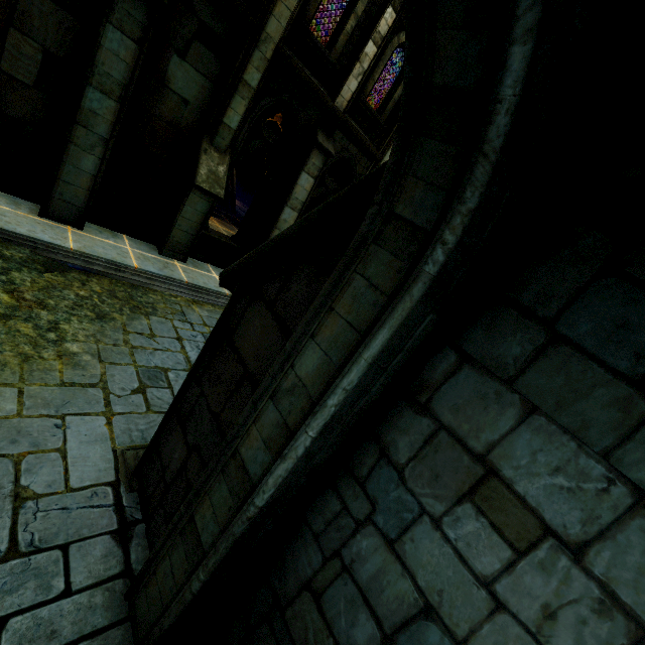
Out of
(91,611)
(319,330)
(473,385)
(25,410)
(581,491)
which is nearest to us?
(581,491)

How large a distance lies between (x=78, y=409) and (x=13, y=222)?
168 inches

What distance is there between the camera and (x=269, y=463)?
1.84m

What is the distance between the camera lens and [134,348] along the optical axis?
16.9ft

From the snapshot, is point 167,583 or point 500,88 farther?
point 167,583

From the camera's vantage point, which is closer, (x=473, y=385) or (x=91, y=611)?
(x=473, y=385)

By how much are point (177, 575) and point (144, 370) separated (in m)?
3.31

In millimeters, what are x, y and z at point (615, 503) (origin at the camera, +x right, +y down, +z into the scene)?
(1074, 663, 1183)

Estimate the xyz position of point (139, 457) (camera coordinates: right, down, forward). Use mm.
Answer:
(-2010, 1478, 3543)

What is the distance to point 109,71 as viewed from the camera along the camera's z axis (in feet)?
19.5

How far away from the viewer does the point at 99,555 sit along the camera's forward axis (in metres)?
2.75

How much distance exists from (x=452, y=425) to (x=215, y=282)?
8017 mm

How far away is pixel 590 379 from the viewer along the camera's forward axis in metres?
1.30

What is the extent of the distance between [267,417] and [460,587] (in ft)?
4.02

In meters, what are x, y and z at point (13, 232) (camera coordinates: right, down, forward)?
(-5.21, -1.52, 5.44)

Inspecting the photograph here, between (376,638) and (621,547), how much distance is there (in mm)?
1221

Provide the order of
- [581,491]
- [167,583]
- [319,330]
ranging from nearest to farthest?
[581,491] < [319,330] < [167,583]

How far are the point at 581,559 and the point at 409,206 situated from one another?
5.11 ft

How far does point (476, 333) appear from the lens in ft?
5.27

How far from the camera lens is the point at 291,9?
703 cm

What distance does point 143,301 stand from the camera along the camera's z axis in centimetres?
645

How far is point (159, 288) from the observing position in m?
7.21
